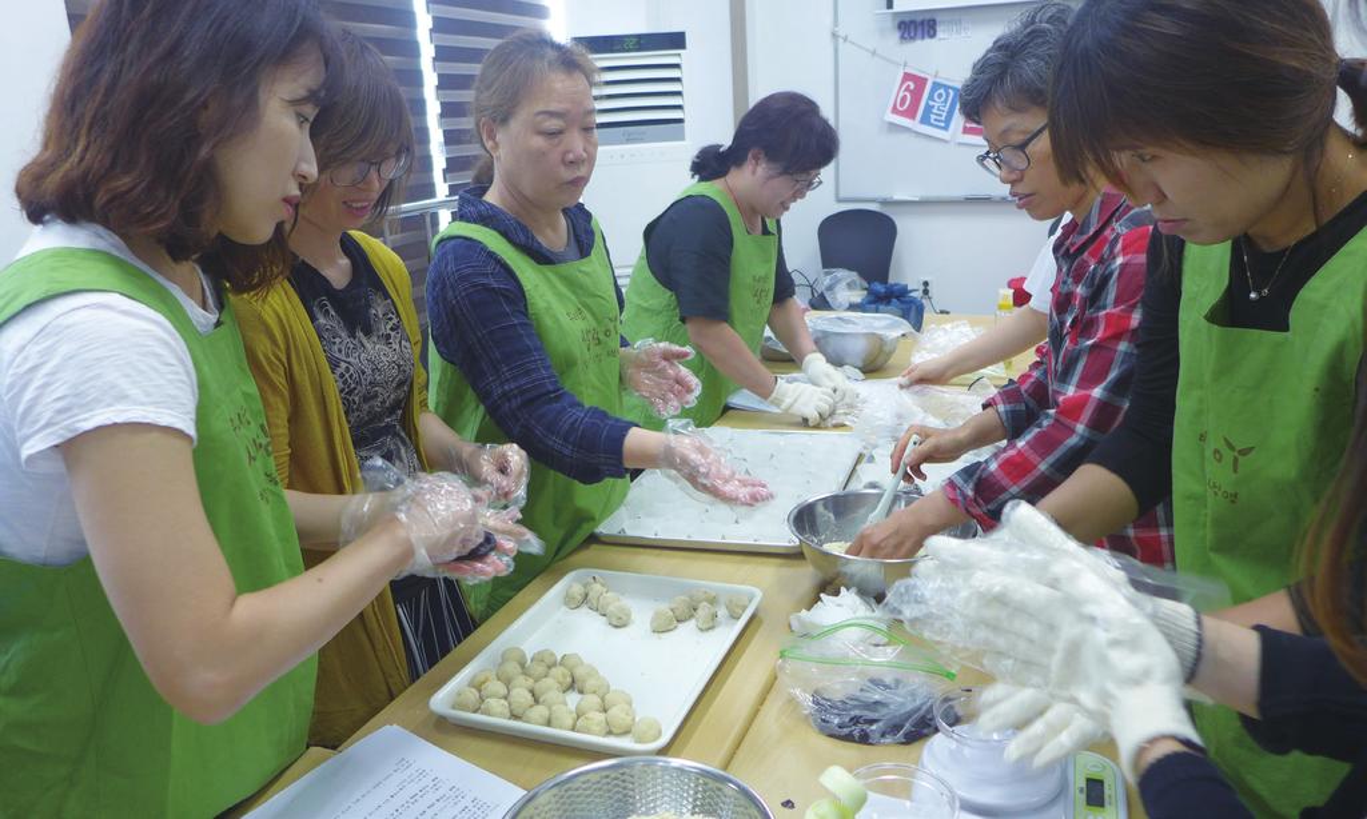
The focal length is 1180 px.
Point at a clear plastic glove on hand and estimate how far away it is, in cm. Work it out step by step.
Location: (438, 523)
Edges: (354, 495), (543, 548)
Apparent span = sqrt((543 - 354)^2 + (548 - 495)^2) = 196 px
Physical span: about 20.6 cm
Depth = focal length * physical span / apparent span = 1180 * 20.6 / 196 = 124.0 cm
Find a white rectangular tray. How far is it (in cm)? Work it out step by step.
Location: (614, 656)
Edges: (429, 700), (753, 612)
Apparent span = sqrt((753 - 429)^2 + (700 - 612)^2) = 336 px
Physical span: about 38.6 cm
Depth = focal length * physical span / apparent span = 1180 * 38.6 / 336 = 135.6 cm
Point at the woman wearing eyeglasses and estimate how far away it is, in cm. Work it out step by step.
Location: (359, 383)
Edges: (343, 34), (382, 704)
Apparent span = sqrt((382 - 343)^2 + (704 - 34)^2) = 671 px
Physical span: about 80.5 cm
Depth = focal length * physical span / apparent span = 1180 * 80.5 / 671 = 141.6 cm
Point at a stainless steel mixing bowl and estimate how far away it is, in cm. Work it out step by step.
Location: (847, 527)
Edges: (788, 527), (975, 535)
Apparent span = sqrt((975 - 788)^2 + (535 - 527)^2) = 187 px
Physical span: about 25.1 cm
Depth = focal length * physical span / apparent span = 1180 * 25.1 / 187 = 158.4 cm
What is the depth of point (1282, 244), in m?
1.086
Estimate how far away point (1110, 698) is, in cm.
87.8
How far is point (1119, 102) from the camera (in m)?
1.023
